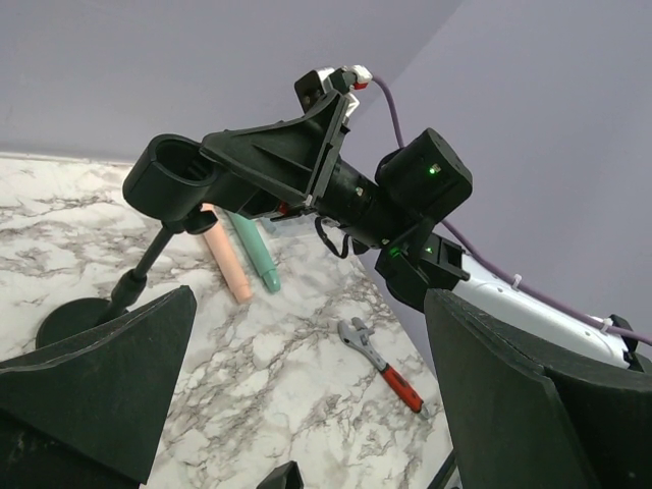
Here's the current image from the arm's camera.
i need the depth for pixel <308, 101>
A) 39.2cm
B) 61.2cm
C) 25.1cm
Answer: A
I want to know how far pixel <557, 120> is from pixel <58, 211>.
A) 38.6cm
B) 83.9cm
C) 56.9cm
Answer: B
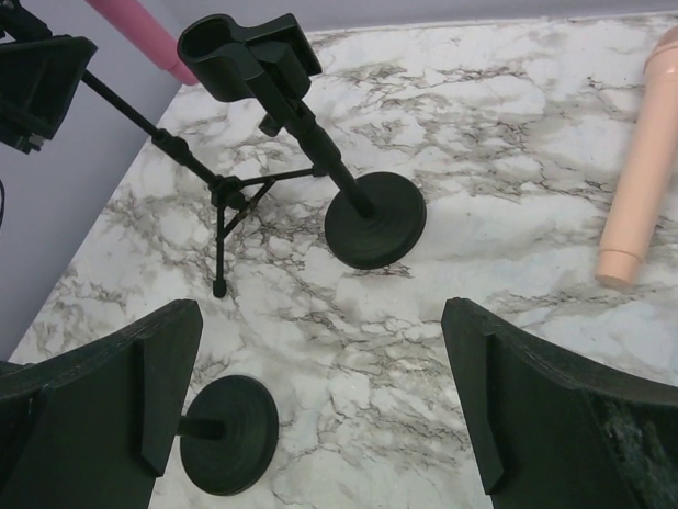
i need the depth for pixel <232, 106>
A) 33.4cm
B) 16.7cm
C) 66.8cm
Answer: C
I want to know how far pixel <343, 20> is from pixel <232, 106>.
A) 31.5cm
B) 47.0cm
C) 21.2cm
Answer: C
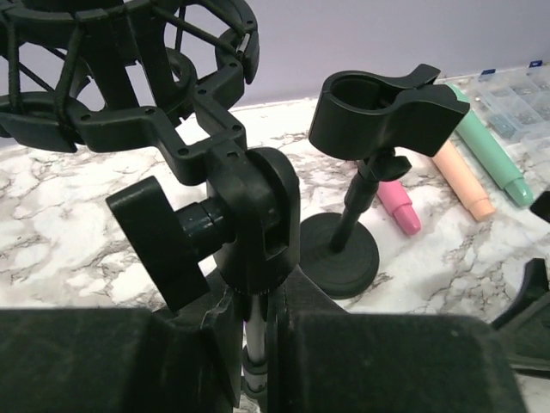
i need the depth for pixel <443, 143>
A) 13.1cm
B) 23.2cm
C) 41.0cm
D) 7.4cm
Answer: B
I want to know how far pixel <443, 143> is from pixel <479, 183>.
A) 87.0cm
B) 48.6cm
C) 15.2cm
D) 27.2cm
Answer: D
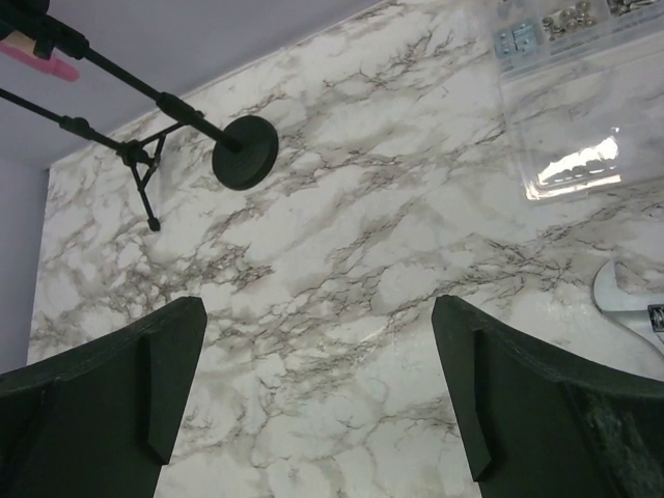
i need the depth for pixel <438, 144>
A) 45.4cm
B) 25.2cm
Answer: A
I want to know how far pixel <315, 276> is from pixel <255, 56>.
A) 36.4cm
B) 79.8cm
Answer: A
